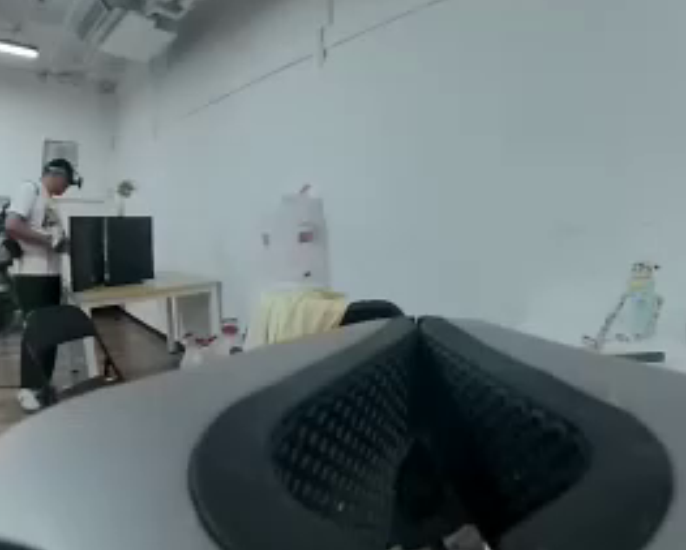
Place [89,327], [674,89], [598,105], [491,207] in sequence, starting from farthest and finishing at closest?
[89,327] > [491,207] > [598,105] > [674,89]

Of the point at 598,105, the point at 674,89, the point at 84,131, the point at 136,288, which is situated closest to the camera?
the point at 674,89

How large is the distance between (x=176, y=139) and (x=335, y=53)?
213.7 centimetres

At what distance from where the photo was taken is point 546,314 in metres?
1.403

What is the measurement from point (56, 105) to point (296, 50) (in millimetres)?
4005

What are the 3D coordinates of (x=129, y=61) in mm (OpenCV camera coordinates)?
(-2898, -2525, 4396)

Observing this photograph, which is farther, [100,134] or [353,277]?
[100,134]

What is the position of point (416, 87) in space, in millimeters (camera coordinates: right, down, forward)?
(317, -830, 1602)

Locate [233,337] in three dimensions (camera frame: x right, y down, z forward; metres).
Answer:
(-0.684, 0.406, 2.614)

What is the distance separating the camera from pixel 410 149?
1.685 meters

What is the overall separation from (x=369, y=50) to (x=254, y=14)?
127.2 centimetres

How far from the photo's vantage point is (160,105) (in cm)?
368.8

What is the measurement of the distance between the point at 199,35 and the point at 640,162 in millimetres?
3524

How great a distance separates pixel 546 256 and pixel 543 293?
0.141m

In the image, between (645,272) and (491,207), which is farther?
(491,207)

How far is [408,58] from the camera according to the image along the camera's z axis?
1.598m

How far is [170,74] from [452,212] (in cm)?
336.2

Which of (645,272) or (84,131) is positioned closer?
(645,272)

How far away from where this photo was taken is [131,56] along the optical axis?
10.883 ft

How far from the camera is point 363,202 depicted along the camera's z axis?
1.931 m

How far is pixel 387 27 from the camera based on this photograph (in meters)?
1.647

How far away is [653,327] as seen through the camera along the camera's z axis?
97.3 centimetres

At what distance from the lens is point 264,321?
33.19 inches
